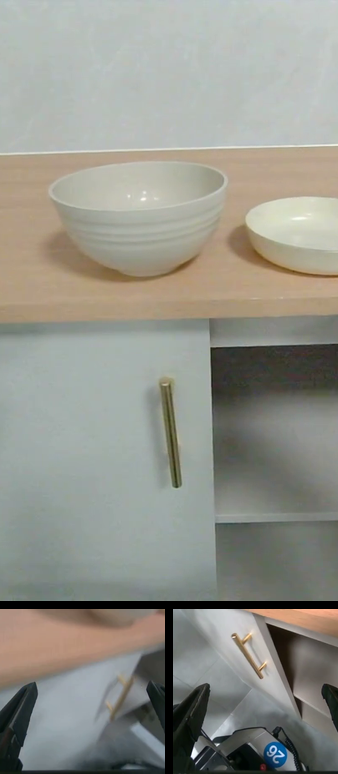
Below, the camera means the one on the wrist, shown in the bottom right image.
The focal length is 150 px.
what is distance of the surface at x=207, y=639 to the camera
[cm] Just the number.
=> 64.4
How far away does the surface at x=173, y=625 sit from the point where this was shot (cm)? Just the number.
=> 56.1
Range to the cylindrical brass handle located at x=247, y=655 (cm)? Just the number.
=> 32.3
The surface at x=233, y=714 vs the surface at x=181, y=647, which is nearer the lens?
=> surface at x=181, y=647
